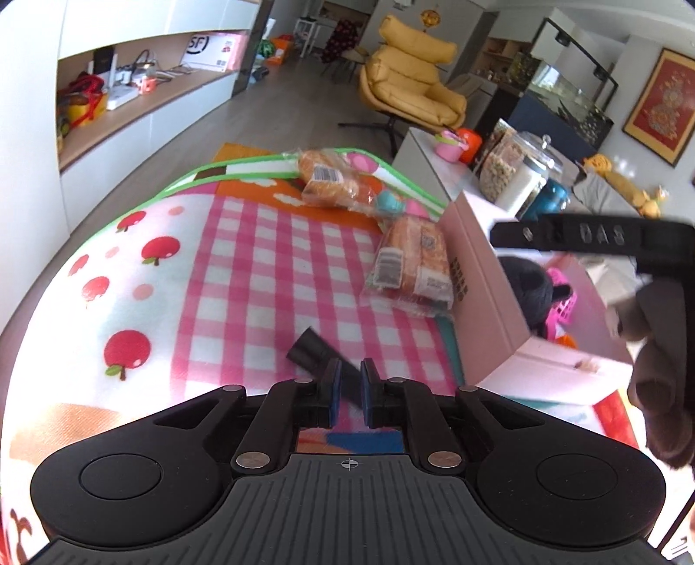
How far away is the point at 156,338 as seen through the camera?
159 millimetres

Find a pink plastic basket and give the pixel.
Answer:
[563, 304]

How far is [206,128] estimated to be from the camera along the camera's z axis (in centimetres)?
150.1

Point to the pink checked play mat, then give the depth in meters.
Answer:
(243, 270), 0.218 meters

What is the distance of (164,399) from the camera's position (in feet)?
0.456

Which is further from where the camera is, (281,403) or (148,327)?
(148,327)

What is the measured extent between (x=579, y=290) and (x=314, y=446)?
0.363 meters

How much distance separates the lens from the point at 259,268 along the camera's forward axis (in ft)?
0.735

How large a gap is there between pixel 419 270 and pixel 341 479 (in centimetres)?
21.2

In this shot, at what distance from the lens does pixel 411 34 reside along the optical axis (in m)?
1.922

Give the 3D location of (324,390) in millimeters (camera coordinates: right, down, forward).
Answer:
(-8, 33, 100)

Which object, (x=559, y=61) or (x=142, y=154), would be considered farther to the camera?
(x=559, y=61)

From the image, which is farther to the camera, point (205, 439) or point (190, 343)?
point (190, 343)

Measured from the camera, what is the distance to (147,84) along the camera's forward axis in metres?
0.995

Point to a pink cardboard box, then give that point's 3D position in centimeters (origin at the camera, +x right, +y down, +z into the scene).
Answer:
(482, 278), at (10.6, -0.6, 24.1)

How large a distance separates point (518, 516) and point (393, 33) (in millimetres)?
2713

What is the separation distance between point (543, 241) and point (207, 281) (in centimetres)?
19.8

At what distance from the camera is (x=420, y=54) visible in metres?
2.026

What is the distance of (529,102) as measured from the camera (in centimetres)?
185.9

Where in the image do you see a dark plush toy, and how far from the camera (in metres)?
(528, 287), 0.236 metres

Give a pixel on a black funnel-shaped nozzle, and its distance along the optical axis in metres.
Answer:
(319,354), 0.177 metres

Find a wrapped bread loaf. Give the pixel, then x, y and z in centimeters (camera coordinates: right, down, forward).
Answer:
[411, 265], at (4.9, -1.6, 25.3)

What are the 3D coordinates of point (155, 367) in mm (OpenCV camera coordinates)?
(-103, 43, 148)
